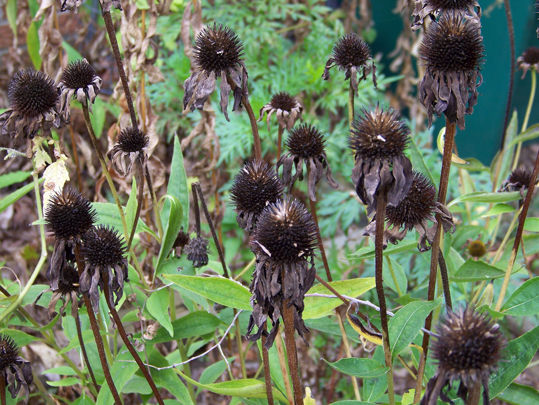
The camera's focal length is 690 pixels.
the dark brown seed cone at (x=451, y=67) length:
61 mm
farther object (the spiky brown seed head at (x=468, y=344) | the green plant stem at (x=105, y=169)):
The green plant stem
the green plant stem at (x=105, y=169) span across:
3 mm
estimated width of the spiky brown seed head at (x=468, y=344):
32 mm
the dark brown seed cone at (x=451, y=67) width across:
30 mm
